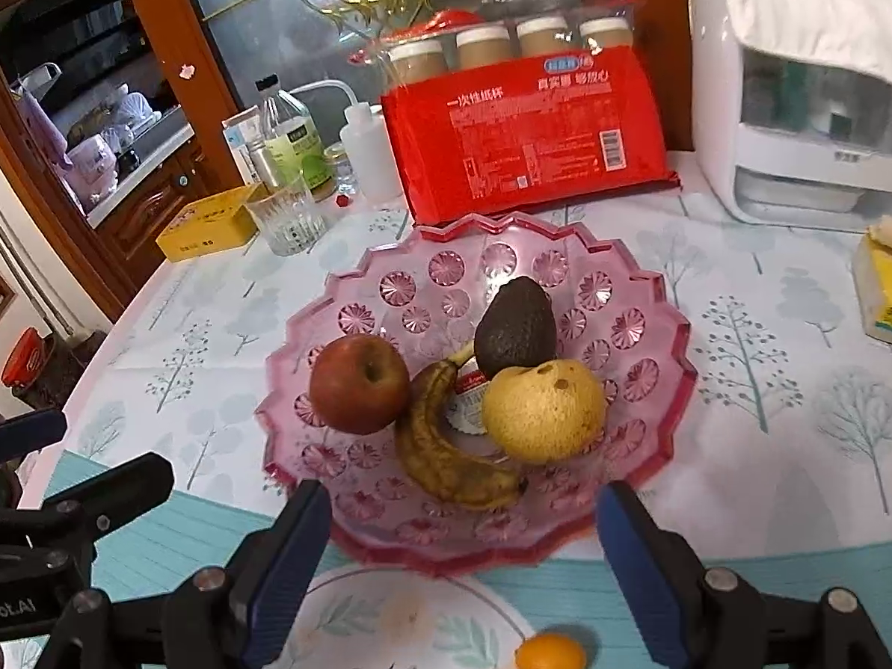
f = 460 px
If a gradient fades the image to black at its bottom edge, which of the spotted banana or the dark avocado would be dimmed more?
the spotted banana
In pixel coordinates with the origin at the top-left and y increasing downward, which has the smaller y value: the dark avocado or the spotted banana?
the dark avocado
